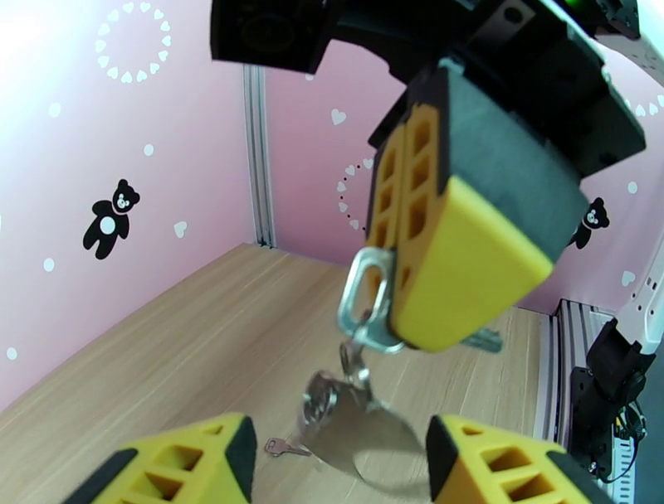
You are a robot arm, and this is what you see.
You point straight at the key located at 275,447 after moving 0.077 m left and 0.271 m down.
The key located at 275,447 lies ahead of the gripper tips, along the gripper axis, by 0.157 m.
